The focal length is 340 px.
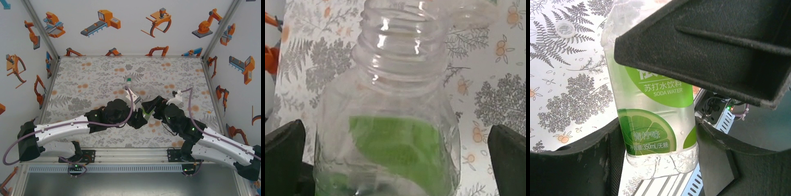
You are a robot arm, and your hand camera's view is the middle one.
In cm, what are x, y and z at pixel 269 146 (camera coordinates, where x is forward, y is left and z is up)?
(11.4, 4.2, -1.6)

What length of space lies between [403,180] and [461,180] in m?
0.271

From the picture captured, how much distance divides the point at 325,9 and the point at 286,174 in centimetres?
56.5

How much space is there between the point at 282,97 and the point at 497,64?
51.6 centimetres

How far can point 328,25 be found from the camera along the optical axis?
0.634m

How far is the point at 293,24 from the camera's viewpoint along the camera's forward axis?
745mm

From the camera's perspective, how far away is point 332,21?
0.625m

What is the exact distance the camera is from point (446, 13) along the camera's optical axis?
0.355 meters

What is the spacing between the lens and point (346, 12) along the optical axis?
0.592 m

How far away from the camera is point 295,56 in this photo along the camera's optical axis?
717mm

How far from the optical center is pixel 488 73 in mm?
369

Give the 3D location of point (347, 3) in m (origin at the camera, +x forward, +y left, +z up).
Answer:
(0.596, 0.085, 0.169)

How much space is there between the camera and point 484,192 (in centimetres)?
35.5

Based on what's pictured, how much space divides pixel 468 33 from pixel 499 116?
0.351 feet

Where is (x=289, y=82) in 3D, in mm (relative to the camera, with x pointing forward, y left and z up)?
(721, 226, 34)

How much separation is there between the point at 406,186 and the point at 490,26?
0.963 feet

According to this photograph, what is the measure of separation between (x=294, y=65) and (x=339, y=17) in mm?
172

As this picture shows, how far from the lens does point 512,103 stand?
13.54 inches
